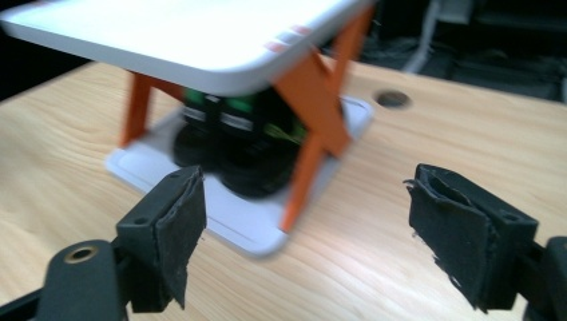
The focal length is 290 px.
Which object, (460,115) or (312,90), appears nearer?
(312,90)

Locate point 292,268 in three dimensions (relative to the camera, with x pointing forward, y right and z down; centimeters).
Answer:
(24.3, 0.8, 9.0)

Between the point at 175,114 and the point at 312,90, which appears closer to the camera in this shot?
the point at 312,90

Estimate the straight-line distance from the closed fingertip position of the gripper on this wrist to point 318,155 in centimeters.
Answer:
14.4

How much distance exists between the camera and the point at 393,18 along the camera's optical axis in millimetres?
1991

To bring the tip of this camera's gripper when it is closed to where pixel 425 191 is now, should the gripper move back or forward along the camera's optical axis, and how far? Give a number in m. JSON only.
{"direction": "back", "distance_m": 0.027}

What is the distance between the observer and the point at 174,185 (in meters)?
0.082

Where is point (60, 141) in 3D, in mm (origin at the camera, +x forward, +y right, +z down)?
(394, -304, -26)

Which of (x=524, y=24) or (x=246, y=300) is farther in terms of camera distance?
(x=524, y=24)

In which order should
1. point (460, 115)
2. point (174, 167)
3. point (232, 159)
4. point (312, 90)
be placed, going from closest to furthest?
point (312, 90)
point (232, 159)
point (174, 167)
point (460, 115)

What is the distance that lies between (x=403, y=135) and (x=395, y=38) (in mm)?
2027

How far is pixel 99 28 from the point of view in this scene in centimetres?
18.5

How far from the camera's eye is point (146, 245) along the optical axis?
0.064 m

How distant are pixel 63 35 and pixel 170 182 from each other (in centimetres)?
16.8

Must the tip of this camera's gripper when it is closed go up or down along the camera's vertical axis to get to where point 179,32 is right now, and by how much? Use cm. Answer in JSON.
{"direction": "up", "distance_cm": 8.0}

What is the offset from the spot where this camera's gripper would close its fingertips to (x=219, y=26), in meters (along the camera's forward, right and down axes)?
(0.060, -0.046, -0.087)

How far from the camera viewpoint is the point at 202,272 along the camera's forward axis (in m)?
0.246

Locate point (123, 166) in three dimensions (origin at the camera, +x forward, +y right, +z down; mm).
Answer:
(335, -184, 7)

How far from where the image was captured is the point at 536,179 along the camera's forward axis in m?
0.294

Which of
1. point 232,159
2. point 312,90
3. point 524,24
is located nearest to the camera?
point 312,90

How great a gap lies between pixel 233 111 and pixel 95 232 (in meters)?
0.180

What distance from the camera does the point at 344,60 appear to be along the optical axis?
0.748 ft

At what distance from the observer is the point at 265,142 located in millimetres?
292

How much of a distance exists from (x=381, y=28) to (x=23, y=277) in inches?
90.08

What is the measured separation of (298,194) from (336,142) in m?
0.073

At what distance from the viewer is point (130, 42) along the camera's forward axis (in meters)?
0.162

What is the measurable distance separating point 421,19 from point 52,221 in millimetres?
2246
